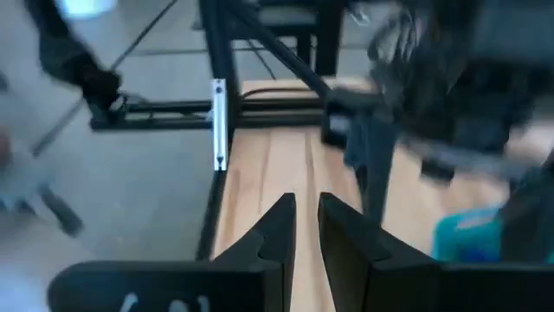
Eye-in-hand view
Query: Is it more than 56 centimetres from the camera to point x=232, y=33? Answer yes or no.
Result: no
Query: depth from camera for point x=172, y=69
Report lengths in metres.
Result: About 2.349 metres.
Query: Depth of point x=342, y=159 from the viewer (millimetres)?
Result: About 461 millimetres from the camera.
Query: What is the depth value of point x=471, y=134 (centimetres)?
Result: About 17.2 centimetres from the camera.
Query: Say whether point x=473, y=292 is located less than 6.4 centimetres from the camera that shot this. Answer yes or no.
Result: yes
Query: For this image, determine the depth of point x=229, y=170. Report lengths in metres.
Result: I'd estimate 0.458 metres.
